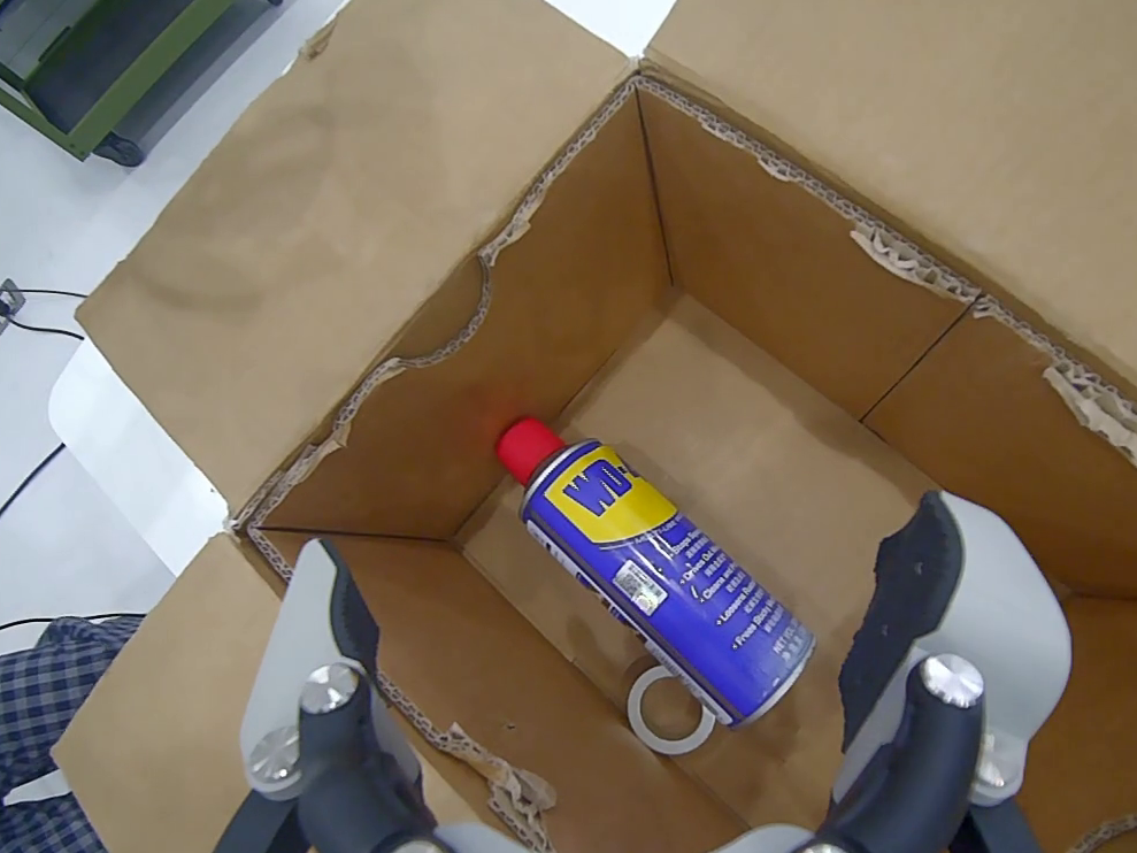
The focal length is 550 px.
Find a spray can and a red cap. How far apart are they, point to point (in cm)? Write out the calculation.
Spray can: at (737, 648), depth ≈ 25.6 cm
Red cap: at (528, 442), depth ≈ 30.4 cm
Gap across the image ≈ 14.8 cm
Depth gap = 30.4 − 25.6 = 4.8 cm
Distance = √(gap across the image² + depth gap²) = √(14.8² + 4.8²) = 15.6 cm
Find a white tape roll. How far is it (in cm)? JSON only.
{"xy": [660, 745], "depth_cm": 30.6}
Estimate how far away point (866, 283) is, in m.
0.207
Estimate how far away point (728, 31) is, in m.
0.185
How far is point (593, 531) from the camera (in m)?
0.273
